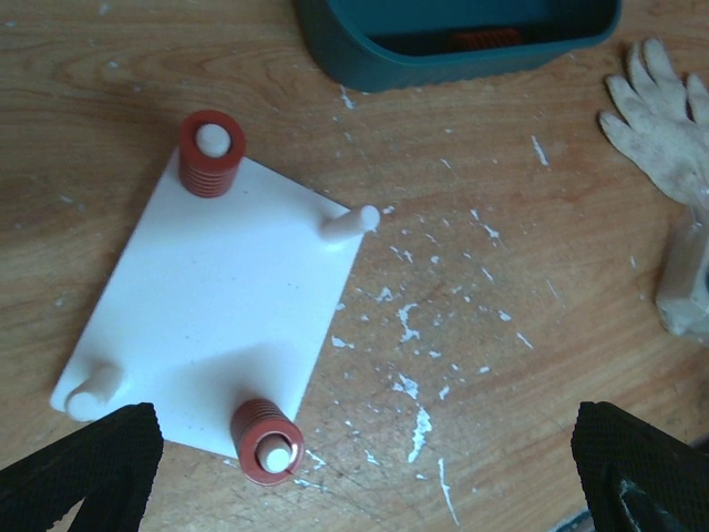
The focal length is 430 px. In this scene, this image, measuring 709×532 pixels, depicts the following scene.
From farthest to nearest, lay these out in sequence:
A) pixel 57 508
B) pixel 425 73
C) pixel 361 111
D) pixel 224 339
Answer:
pixel 361 111
pixel 425 73
pixel 224 339
pixel 57 508

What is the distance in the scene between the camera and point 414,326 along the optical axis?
0.994ft

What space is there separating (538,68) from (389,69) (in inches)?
7.62

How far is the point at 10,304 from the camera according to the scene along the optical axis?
0.215m

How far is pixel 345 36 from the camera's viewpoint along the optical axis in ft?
0.760

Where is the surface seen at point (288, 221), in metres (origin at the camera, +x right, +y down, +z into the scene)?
(-0.044, -0.030, 0.258)

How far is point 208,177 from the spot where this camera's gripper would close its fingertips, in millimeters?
152

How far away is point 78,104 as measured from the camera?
234 mm

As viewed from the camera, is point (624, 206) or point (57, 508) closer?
point (57, 508)

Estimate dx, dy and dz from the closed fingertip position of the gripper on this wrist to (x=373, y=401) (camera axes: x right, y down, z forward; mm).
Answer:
(7, 53, 191)

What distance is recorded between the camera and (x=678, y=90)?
16.88 inches

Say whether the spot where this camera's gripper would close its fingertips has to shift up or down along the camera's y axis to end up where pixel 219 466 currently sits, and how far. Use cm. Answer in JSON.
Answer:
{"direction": "down", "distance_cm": 7.8}

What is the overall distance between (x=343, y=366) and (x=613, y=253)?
0.272 meters

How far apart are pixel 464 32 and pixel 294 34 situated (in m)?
0.140

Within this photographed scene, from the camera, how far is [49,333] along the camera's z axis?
221 millimetres

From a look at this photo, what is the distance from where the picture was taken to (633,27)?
42.4cm

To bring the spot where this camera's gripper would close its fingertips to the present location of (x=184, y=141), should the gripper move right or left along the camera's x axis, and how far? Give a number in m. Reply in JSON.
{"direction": "left", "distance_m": 0.079}

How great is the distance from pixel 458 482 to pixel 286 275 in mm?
193

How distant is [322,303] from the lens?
0.862ft

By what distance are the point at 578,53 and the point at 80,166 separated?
0.411 meters

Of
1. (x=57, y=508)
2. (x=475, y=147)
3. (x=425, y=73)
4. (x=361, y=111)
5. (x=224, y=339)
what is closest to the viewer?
(x=57, y=508)

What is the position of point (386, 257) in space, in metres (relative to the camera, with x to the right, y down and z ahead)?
(0.016, -0.009, 0.299)

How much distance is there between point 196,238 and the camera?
0.238m

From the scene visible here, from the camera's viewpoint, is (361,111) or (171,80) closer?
(171,80)

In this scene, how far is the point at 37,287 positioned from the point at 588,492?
255 millimetres

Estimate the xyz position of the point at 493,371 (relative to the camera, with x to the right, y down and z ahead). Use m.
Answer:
(0.099, 0.076, 0.325)

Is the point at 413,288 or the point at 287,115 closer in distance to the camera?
the point at 287,115
